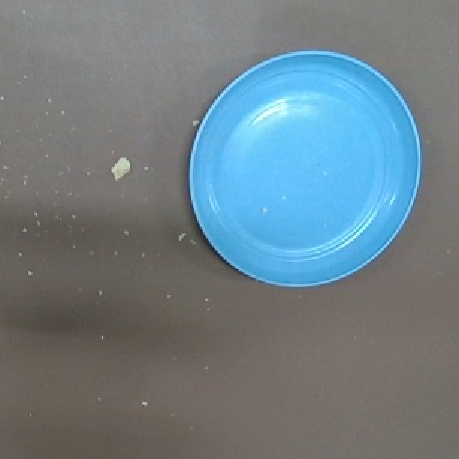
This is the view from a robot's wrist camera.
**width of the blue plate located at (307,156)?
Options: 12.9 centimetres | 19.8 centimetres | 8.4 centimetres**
19.8 centimetres

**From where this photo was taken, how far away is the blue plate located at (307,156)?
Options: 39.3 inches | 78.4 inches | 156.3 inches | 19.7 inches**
19.7 inches

